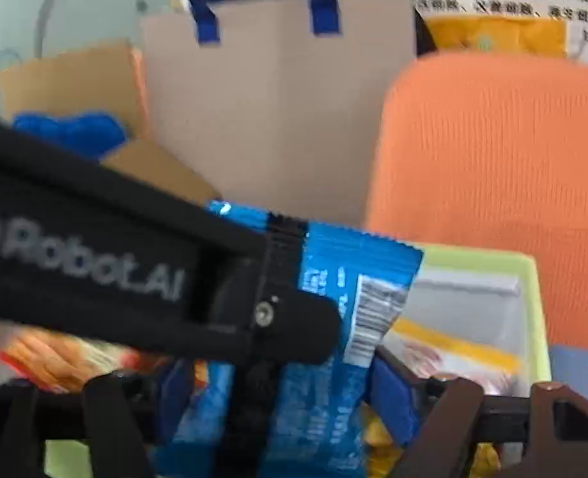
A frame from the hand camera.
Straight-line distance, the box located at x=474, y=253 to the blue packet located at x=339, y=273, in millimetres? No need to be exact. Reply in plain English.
Around 110 millimeters, point to point.
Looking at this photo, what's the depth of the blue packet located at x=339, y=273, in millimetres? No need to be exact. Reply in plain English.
About 148 millimeters from the camera.
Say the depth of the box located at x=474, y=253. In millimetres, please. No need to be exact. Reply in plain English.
Maybe 228 millimeters.
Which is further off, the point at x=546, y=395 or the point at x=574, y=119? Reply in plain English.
The farther one is the point at x=574, y=119.
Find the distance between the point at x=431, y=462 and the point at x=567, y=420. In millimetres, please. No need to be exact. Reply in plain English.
The distance is about 35 millimeters.
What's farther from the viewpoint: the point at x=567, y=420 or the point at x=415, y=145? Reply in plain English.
Looks like the point at x=415, y=145.
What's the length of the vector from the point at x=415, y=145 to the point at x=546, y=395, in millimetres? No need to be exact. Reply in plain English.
I get 464 millimeters.
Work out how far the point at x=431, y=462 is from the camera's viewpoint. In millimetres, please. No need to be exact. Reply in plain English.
I'd say 64 millimeters.
